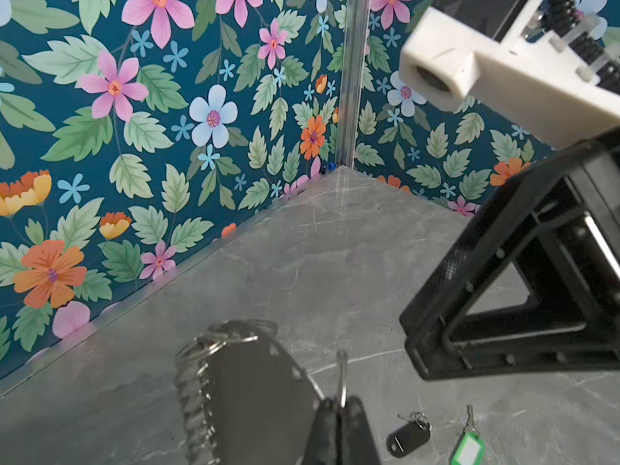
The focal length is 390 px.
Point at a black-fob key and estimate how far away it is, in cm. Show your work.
Position in the image: (409, 436)
Edge pixels: (389, 451), (429, 423)
Span in pixels = sqrt((429 - 389)**2 + (451 - 423)**2) = 49 px
True span ~ 4.9 cm
Distance = focal length * true span / span in pixels = 390 * 4.9 / 49 = 39.0 cm
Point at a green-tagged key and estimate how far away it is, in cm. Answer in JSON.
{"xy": [471, 446], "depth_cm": 39.6}
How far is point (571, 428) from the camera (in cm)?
42.3
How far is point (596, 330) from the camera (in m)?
0.12
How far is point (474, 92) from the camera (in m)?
0.17
